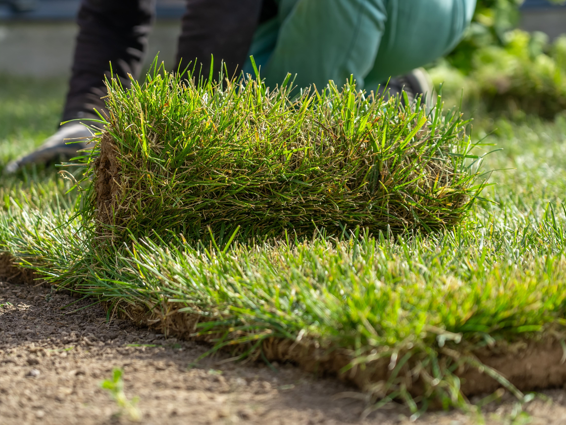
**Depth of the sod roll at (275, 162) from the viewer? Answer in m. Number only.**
1.071

